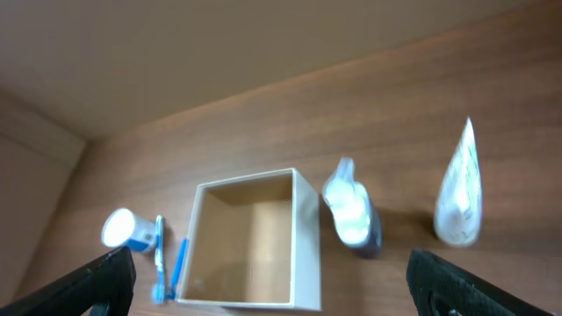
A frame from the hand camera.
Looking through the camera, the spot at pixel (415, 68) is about 54 cm away.
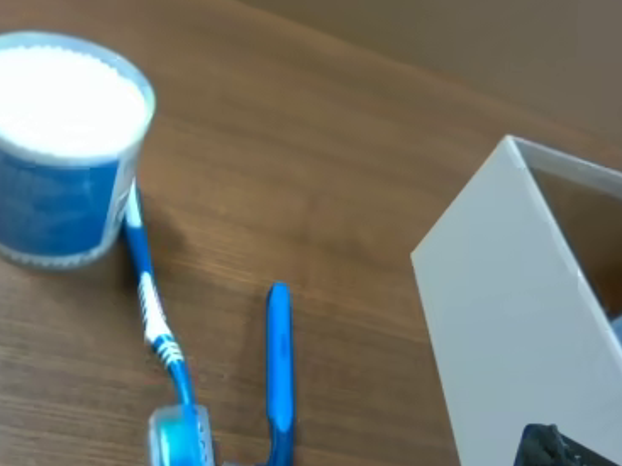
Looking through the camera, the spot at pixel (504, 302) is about 28 cm away.
